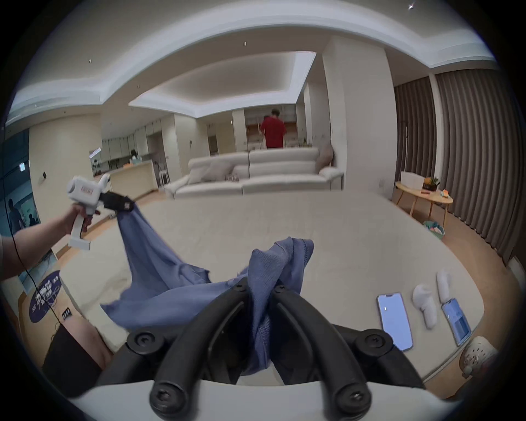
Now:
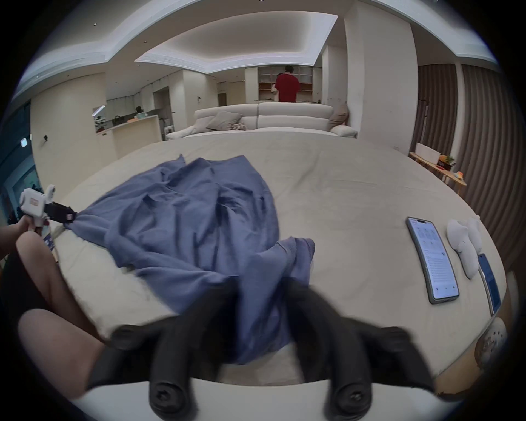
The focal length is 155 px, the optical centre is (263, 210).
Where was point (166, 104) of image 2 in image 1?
[159, 148]
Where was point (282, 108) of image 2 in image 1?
[271, 154]
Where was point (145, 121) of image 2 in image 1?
[141, 166]
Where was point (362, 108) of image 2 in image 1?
[346, 150]
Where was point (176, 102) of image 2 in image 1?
[169, 147]
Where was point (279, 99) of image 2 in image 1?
[267, 144]
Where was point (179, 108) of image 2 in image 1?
[172, 153]
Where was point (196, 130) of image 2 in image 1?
[191, 181]
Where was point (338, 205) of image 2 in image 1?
[325, 297]
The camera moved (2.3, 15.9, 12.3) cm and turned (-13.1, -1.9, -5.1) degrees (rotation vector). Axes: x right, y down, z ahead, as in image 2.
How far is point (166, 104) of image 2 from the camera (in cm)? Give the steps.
Same point in image 1: (159, 148)
Lens distortion: too large to triangulate
Estimated depth: about 406.4 cm
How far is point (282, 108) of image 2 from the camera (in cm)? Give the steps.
Same point in image 1: (271, 154)
Lens distortion: too large to triangulate
Estimated depth: about 201.9 cm
